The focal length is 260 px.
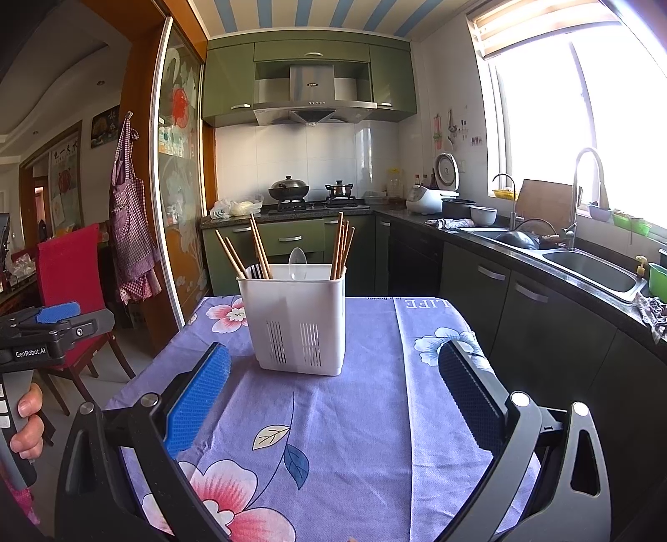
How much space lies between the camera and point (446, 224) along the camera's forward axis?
1.03 metres

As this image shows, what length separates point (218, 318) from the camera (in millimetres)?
538

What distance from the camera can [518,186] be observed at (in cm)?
117.1

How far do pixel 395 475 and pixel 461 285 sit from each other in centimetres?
85.5

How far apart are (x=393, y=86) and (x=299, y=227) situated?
1.43 metres

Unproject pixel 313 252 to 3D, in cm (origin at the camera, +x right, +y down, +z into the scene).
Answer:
(-12.6, -16.2, 181.8)

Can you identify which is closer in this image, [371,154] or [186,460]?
[186,460]

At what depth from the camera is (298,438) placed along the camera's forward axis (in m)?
0.26

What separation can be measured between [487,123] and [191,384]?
5.807ft

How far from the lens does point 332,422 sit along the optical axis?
0.917 feet

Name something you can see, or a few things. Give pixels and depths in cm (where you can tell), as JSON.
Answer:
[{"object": "sink", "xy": [592, 271]}, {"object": "white spoon", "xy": [297, 263], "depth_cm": 37.1}]

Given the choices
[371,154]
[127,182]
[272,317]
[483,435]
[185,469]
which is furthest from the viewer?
[371,154]

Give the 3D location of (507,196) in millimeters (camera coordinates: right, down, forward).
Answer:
(996, -448, 1155)

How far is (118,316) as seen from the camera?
1.74 metres

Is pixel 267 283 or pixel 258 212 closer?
pixel 267 283

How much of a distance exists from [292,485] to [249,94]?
7.030 feet

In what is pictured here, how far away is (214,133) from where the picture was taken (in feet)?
6.16

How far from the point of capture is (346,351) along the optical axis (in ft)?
1.38
